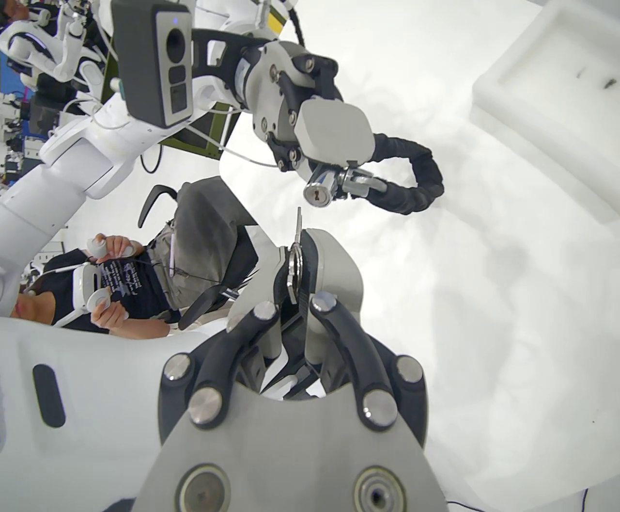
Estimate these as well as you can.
**Let me know the depth of the keyhole at 316,195.**
About 0.147 meters from the camera.

**Let me know the depth of pixel 397,389.**
About 0.066 meters from the camera.

**Let me know the depth of pixel 251,80.**
About 0.192 meters from the camera.

**Let me know the depth of pixel 499,99.**
About 0.287 meters from the camera.

**Let me know the depth of pixel 62,388.**
About 0.218 meters from the camera.

